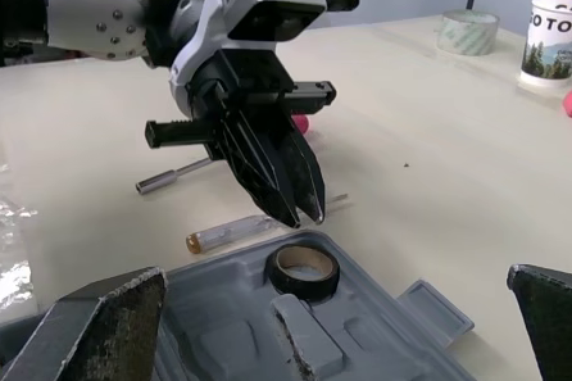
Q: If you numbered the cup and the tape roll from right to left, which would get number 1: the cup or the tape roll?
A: The cup
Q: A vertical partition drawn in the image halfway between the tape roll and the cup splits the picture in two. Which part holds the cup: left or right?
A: Right
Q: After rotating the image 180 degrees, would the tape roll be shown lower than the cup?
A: No
